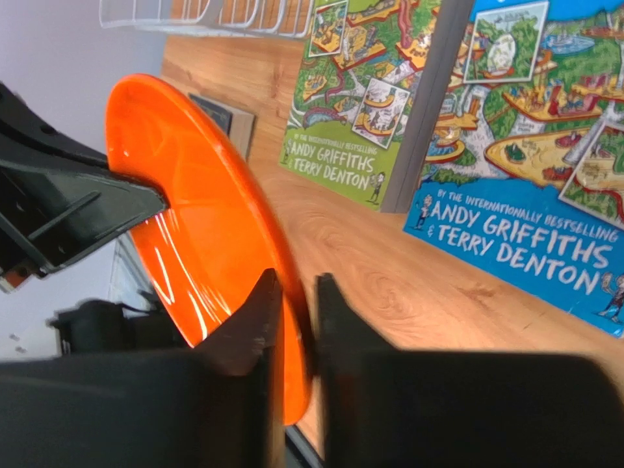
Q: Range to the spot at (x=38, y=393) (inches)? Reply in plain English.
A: The spot at (x=38, y=393) lies at roughly 1.3 inches from the camera.
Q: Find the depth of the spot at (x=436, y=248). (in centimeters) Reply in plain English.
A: Measured from the camera, the spot at (x=436, y=248) is 28.0 centimeters away.
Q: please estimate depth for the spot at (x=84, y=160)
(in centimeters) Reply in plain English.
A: From the viewpoint of this photo, the spot at (x=84, y=160) is 21.4 centimeters away.
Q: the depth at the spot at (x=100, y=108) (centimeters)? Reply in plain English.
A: The spot at (x=100, y=108) lies at roughly 68.3 centimeters from the camera.
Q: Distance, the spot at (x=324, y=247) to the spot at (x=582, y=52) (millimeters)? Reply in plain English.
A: The spot at (x=324, y=247) and the spot at (x=582, y=52) are 226 millimeters apart.
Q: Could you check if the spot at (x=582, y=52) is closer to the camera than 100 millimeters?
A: no
